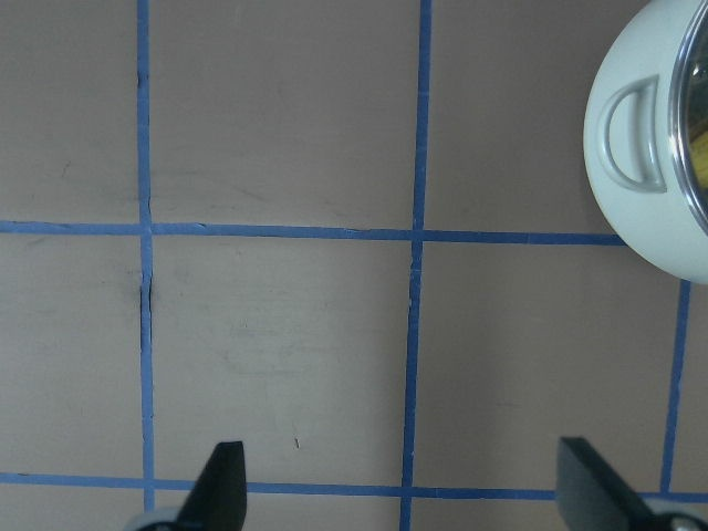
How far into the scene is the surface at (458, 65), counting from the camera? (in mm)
428

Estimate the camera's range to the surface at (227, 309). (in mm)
451

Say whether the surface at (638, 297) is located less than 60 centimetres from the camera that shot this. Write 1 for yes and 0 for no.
1

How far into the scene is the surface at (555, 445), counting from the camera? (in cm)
46.4

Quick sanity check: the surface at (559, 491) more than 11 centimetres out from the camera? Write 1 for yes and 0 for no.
1

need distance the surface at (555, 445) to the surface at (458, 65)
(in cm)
34.6

